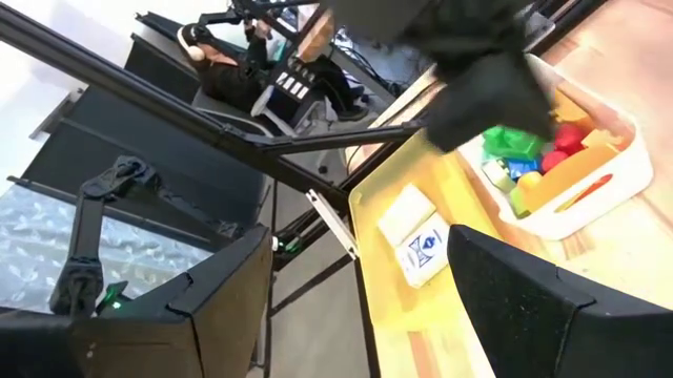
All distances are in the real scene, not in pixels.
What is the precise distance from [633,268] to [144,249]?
2.716 m

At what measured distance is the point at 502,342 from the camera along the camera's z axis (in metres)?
0.079

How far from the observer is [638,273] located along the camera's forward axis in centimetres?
30.7

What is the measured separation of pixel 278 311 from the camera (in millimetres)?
2421

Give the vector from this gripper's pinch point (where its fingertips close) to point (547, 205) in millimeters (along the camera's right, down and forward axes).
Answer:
(186, -1, 205)

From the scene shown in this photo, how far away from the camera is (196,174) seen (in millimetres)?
3063

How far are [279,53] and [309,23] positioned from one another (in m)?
0.272

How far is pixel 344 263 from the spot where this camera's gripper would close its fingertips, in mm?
2007

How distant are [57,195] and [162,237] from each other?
28.99 inches

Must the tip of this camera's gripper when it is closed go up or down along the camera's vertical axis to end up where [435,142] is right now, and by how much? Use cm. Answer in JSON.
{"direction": "up", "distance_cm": 4.8}

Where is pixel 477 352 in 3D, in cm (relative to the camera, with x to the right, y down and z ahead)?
(16.4, 19.0, 38.8)

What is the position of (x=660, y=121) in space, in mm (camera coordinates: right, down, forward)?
(330, -66, 343)

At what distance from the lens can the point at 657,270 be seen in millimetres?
298

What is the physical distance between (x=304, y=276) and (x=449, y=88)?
7.380 ft

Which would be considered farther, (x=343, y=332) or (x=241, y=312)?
(x=343, y=332)

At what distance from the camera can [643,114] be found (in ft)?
1.172

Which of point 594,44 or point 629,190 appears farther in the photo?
point 594,44

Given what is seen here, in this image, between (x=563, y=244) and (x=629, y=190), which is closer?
(x=629, y=190)

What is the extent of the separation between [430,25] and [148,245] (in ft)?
9.022

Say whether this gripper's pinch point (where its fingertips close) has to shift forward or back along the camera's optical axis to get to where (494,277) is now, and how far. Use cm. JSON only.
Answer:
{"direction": "back", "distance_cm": 2.8}

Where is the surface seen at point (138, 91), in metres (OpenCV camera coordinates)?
(-0.281, -0.135, 0.485)

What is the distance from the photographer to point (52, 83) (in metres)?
3.411

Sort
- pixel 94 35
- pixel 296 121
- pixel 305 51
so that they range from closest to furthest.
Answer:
pixel 305 51 → pixel 296 121 → pixel 94 35

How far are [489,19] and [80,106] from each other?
11.090 feet

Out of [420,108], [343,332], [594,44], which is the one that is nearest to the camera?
[594,44]

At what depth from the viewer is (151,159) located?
2873mm

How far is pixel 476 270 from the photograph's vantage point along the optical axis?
0.088 meters
